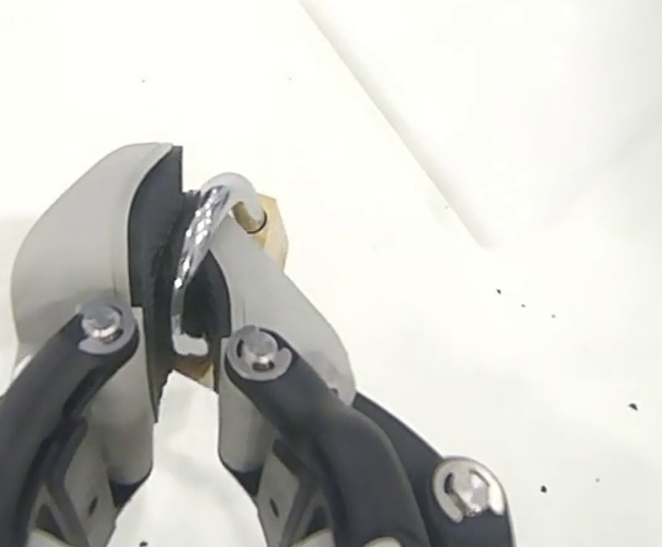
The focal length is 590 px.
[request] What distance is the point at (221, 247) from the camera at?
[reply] 11.1 centimeters
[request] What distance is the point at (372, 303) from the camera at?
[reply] 19.5 centimeters
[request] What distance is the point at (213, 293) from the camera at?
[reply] 10.6 centimeters
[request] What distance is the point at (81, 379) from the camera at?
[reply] 7.9 centimeters
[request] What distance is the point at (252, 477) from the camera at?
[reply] 9.9 centimeters
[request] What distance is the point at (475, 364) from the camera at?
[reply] 21.0 centimeters
